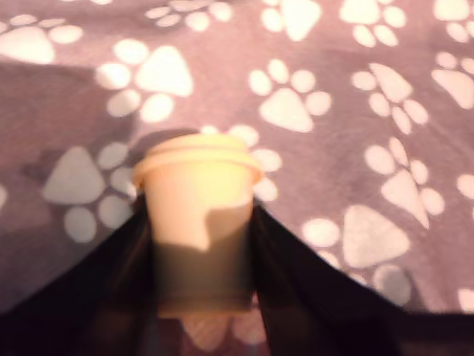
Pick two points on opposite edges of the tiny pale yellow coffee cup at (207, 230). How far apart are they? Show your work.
Physical size ≈ 4.3 cm
Edges: (190, 135), (223, 313)
Size in the image = √((223 - 190)² + (313 - 135)²) = 181 px
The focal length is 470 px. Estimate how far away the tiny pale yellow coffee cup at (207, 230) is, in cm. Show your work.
Depth = focal length · physical size / size in the image = 470 · 4.3 / 181 = 11.2 cm
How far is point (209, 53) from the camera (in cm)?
17.1
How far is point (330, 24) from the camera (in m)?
0.20
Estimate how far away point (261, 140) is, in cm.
16.4
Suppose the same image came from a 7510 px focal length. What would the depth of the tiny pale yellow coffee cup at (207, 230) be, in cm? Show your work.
Depth = focal length · physical size / size in the image = 7510 · 4.3 / 181 = 178.4 cm
